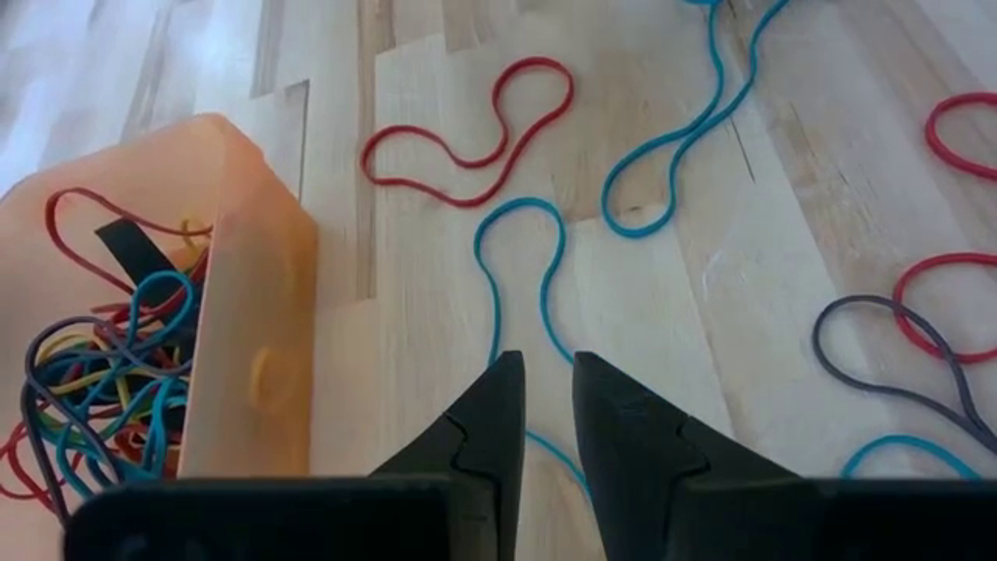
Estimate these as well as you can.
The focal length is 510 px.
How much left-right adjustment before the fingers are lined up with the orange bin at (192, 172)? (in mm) 152 millimetres to the left.
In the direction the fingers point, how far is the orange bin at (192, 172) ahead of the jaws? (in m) 0.134 metres.
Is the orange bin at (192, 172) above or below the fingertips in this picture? Above.
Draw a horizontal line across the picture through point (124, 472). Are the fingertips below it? No.
